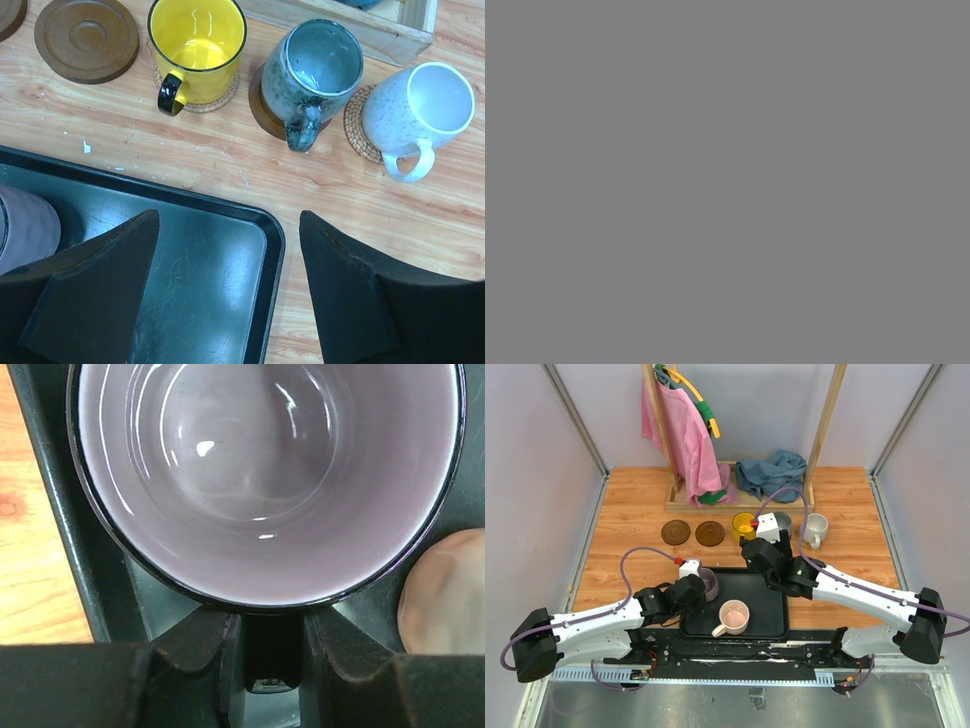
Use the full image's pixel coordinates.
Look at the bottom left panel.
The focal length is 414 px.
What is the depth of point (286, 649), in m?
0.113
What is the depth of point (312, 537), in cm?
12.4
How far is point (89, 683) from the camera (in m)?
0.032
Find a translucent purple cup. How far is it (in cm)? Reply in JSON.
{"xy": [269, 432], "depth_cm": 13.8}
